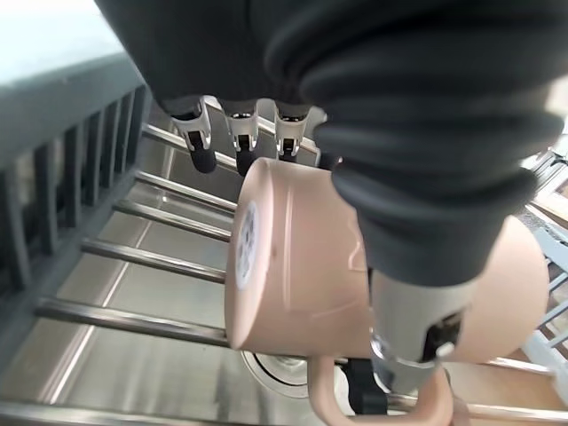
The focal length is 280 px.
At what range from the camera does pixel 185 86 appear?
83 mm

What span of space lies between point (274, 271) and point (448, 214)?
46 mm

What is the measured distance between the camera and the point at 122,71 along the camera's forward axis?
12.0cm

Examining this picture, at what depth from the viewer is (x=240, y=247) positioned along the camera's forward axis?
0.120 m

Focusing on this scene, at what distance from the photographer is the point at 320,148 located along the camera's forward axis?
2.39 inches

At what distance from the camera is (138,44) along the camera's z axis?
0.220ft

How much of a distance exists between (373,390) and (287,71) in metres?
0.111

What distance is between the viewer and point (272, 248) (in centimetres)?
7.9

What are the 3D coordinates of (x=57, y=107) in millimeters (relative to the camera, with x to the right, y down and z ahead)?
(-68, -36, 80)

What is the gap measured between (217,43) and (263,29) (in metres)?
0.015

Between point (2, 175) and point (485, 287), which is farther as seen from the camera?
point (485, 287)

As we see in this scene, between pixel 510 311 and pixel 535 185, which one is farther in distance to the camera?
pixel 510 311

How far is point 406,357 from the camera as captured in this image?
0.233 feet

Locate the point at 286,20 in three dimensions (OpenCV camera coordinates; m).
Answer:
(0.000, -0.037, 0.048)

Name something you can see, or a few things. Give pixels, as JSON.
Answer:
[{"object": "mug", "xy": [293, 283]}]

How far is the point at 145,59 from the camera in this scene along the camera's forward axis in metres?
0.072

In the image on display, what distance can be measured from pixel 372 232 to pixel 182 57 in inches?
2.54

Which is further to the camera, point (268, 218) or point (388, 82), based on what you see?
point (268, 218)
